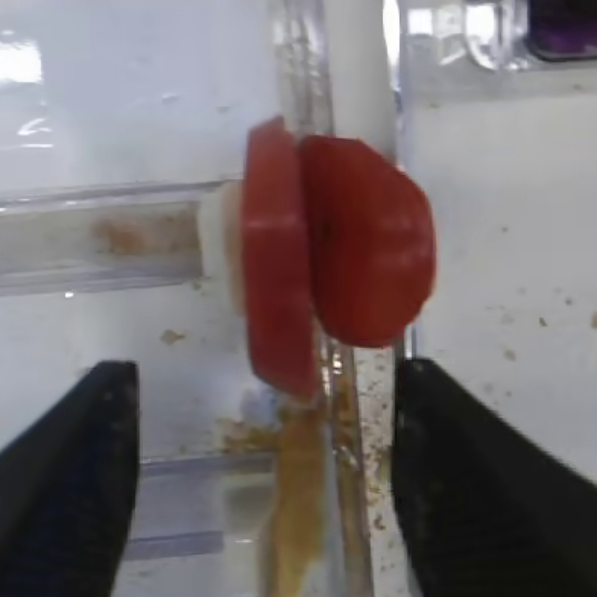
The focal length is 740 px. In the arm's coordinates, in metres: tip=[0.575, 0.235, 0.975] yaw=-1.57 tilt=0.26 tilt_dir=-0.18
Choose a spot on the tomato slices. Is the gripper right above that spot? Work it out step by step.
Tomato slices: pixel (336, 254)
Where the gripper would land: (248, 311)
Offset right in the image ≈ 0.024 m
Offset up in the image ≈ 0.015 m
Image right, in the arm's axes = (cos(yaw), sin(yaw)) = (cos(-1.57), sin(-1.57)) = (0.001, -1.000)
Image up, in the arm's axes = (-sin(yaw), cos(yaw)) = (1.000, 0.001)
Move = offset right × image right + offset up × image up = 0.024 × (0.001, -1.000) + 0.015 × (1.000, 0.001) = (0.015, -0.024) m
New position = tip + move = (0.575, 0.235) + (0.015, -0.024) = (0.590, 0.211) m
Distance to move = √(0.015² + (-0.024)²) = 0.028 m
Lined up (within 0.02 m)? 0.028 ≥ 0.02, so no
